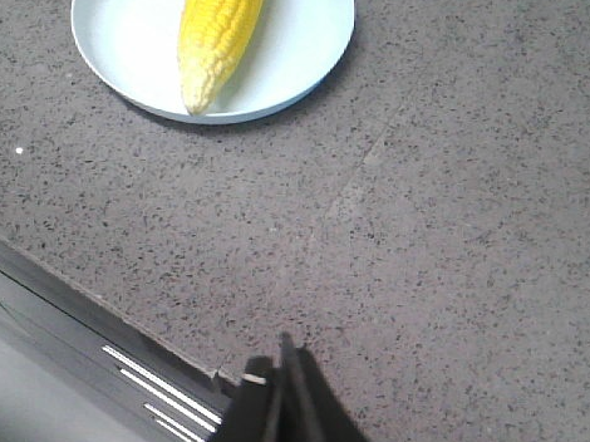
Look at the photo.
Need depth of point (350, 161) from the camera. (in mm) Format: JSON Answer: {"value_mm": 378}
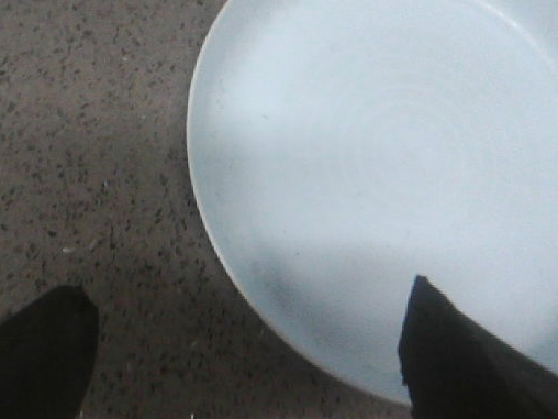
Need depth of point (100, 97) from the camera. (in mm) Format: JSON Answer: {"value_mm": 205}
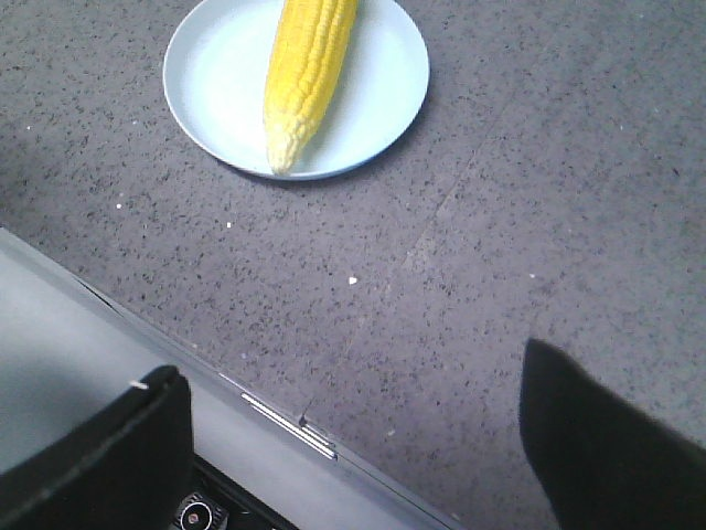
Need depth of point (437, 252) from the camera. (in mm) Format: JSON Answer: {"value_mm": 346}
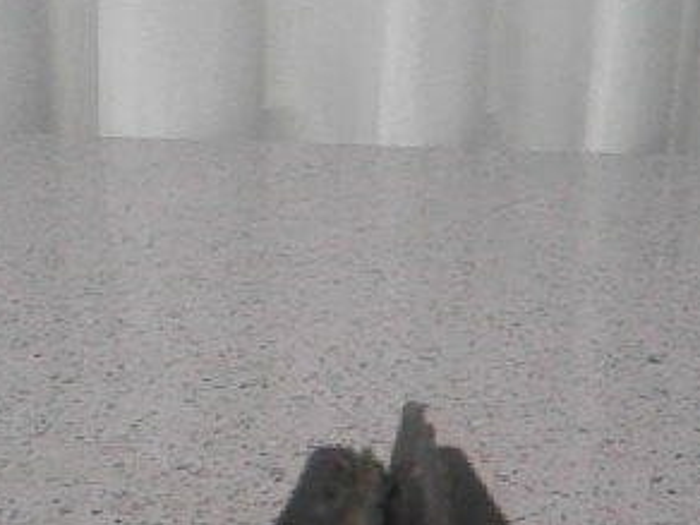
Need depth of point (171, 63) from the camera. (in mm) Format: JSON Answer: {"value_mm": 739}
